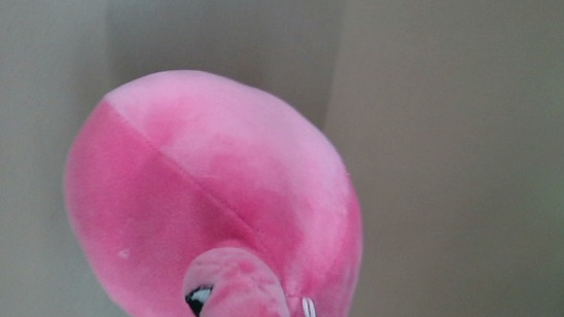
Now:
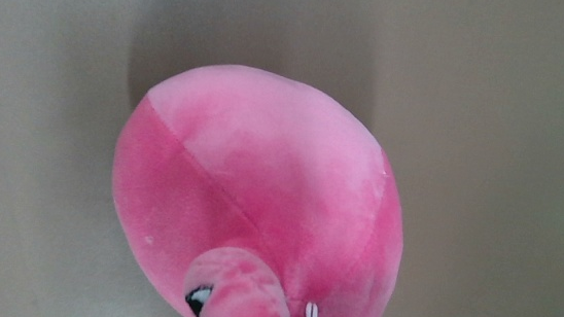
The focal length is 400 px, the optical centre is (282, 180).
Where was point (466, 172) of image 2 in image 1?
[451, 115]
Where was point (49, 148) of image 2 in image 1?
[78, 56]
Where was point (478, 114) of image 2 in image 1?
[461, 59]
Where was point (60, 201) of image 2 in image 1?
[84, 108]
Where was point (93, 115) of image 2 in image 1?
[119, 28]
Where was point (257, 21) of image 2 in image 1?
out of view
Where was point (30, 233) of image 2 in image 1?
[54, 138]
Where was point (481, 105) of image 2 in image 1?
[463, 50]
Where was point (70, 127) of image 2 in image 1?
[98, 37]
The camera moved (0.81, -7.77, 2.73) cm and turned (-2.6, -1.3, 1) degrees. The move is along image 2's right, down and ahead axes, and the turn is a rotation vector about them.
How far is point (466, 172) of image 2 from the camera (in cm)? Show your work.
In image 1: (451, 115)
Lens distortion: small
Without the rotation = (451, 115) rotated by (2.6, 1.3, -1) degrees = (462, 92)
Parallax in y = 92 - 172 = -80 px
Pixels from centre = 92 - 180 = -88 px
Depth = (focal length * move down - pixels from centre * move ahead) / parallax = (400 * (-7.77) - (-88) * 2.73) / (-80) = (-3108 - (-240.24)) / (-80) = -2867.76 / (-80) = 35.8 cm
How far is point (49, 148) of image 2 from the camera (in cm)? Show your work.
In image 1: (78, 56)
Lens distortion: small
Without the rotation = (78, 56) rotated by (2.6, 1.3, -1) degrees = (84, 41)
Parallax in y = 41 - 148 = -107 px
Pixels from centre = 41 - 180 = -139 px
Depth = (focal length * move down - pixels from centre * move ahead) / parallax = (400 * (-7.77) - (-139) * 2.73) / (-107) = (-3108 - (-379.47)) / (-107) = -2728.53 / (-107) = 25.5 cm
